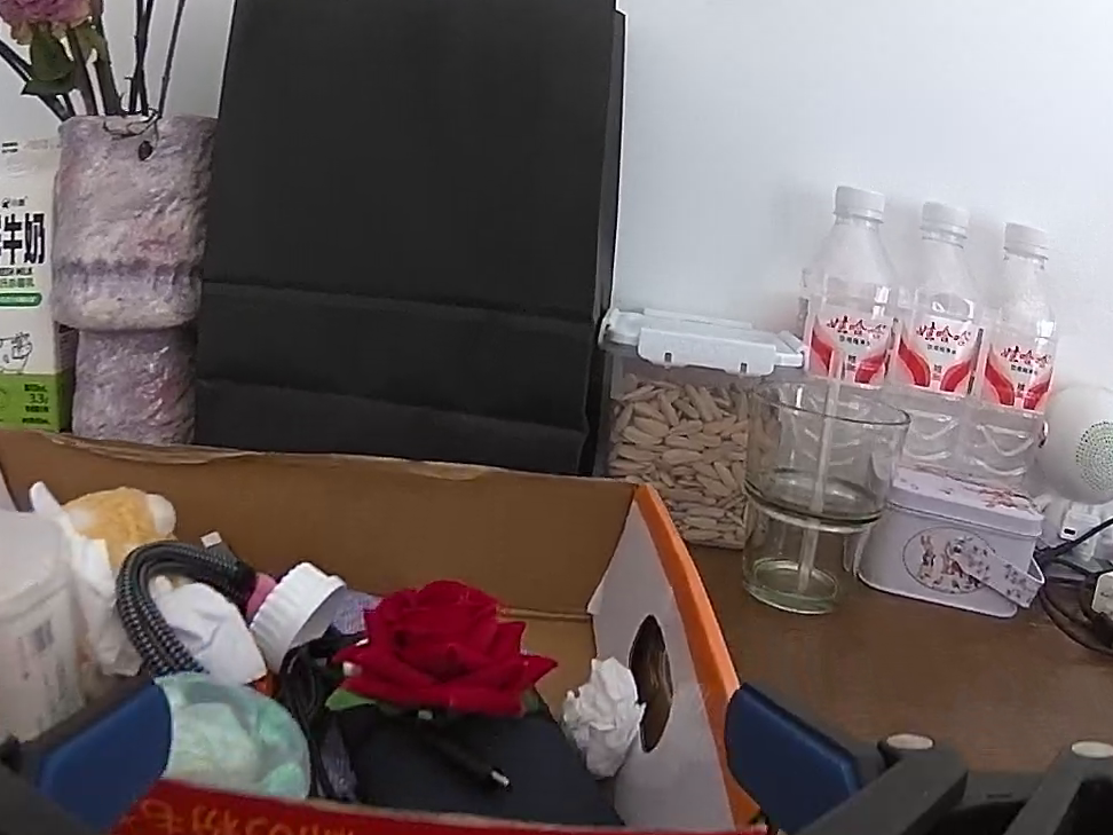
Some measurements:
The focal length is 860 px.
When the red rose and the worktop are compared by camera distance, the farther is the worktop.
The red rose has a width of 5.2 cm.
